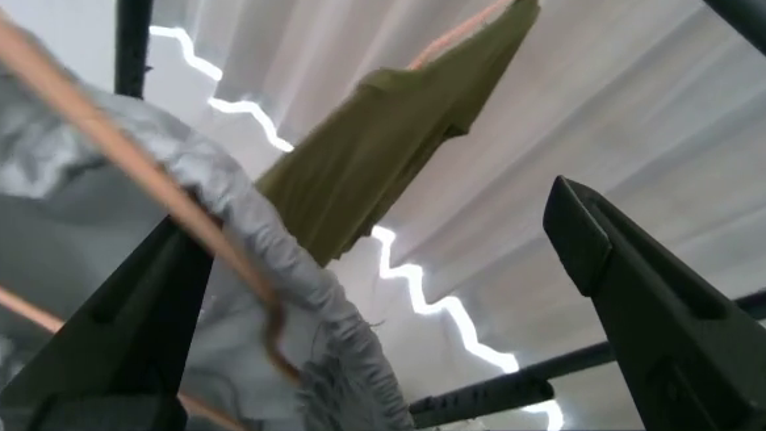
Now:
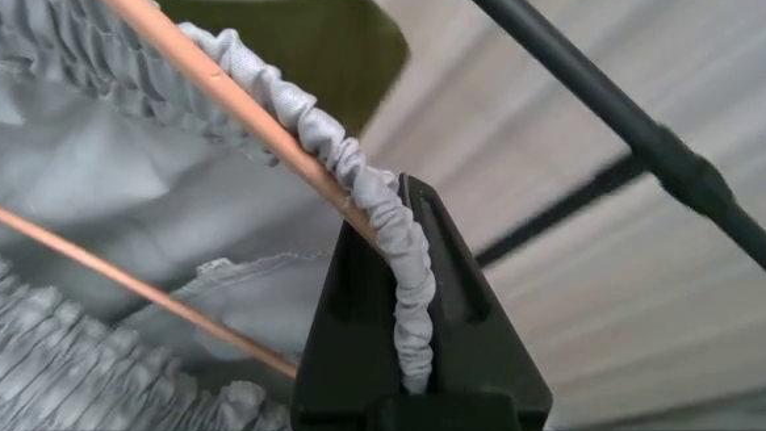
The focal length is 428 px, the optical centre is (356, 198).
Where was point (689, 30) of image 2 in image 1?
out of view
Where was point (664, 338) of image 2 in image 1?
out of view
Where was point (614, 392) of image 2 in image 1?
out of view
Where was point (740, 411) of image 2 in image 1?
out of view
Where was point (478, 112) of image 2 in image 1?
[625, 142]
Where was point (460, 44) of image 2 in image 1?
[614, 66]
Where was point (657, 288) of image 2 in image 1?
out of view
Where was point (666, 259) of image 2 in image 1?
out of view
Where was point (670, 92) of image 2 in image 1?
out of view
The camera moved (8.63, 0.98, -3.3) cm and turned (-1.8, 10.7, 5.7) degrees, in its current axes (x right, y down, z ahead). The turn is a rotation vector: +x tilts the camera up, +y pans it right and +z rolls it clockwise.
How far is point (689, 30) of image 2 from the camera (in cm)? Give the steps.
In image 1: out of view, so can't triangulate
Estimated depth ~ 75.0 cm
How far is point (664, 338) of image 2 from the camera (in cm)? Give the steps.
In image 1: out of view, so can't triangulate
Estimated depth ~ 119.2 cm
